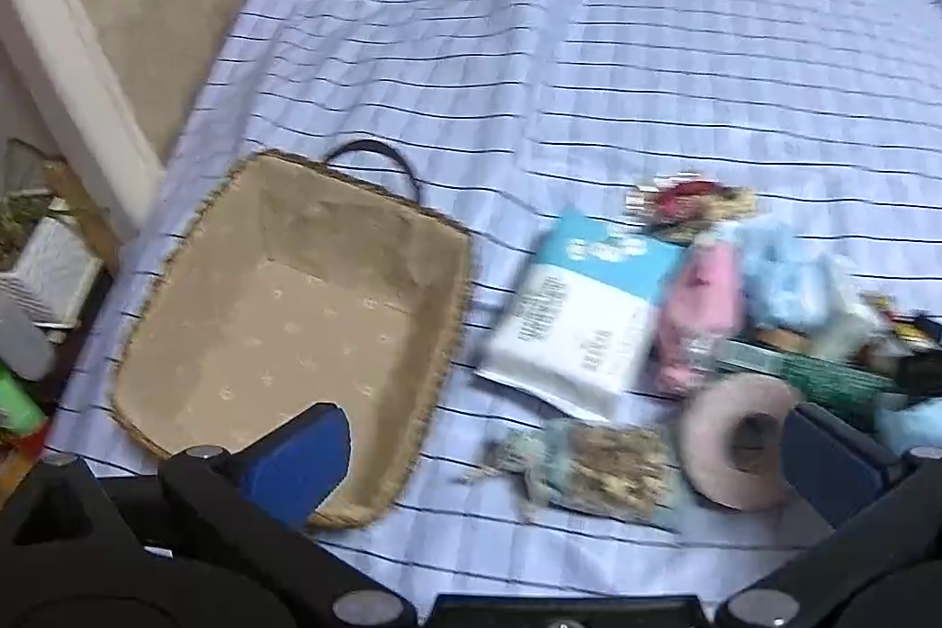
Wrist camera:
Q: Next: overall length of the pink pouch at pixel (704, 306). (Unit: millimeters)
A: 113 mm
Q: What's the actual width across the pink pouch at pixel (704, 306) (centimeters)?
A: 5.5 cm
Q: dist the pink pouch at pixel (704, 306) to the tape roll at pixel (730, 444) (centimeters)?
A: 9.6 cm
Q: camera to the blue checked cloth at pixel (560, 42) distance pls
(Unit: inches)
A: 26.7 in
